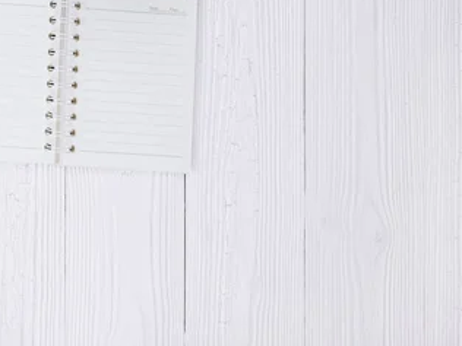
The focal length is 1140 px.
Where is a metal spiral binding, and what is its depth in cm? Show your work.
Position in the image: (65, 76)
Opposite edges: (60, 149), (65, 6)
Size in the image = √((65 - 60)² + (149 - 6)²) = 143 px
Real size ≈ 11.9 cm
Distance from the camera = focal length × real size / size in the image = 1140 × 11.9 / 143 = 94.9 cm
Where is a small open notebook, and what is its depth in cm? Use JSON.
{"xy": [63, 78], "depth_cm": 93.9}
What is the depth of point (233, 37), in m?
0.948
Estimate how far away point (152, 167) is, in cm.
94.5
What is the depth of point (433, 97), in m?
0.954
